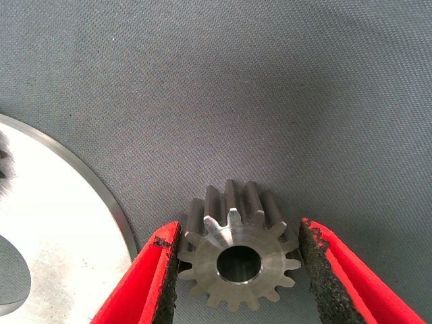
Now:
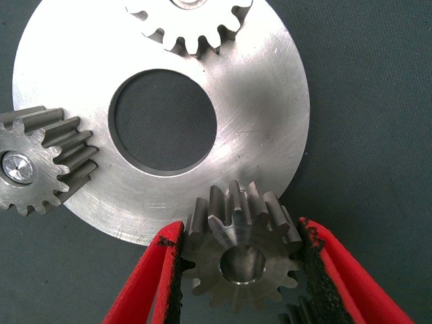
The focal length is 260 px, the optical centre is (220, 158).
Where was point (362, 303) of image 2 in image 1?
on the gripper
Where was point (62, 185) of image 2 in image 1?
out of view
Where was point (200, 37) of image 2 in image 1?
out of view
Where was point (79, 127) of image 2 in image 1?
out of view
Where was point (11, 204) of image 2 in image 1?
out of view
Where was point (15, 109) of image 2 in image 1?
out of view
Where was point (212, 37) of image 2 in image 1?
out of view
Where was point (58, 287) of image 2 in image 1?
out of view
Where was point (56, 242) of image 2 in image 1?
out of view
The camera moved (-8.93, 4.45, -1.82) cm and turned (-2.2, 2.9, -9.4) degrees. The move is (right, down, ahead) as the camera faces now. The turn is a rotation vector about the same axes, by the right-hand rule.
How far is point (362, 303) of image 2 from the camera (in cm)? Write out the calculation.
Match in image 1: it moves with the camera, so can't triangulate
Depth ≈ 6.3 cm
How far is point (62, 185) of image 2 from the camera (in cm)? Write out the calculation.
Match in image 1: out of view, so can't triangulate
Depth ≈ 9.8 cm
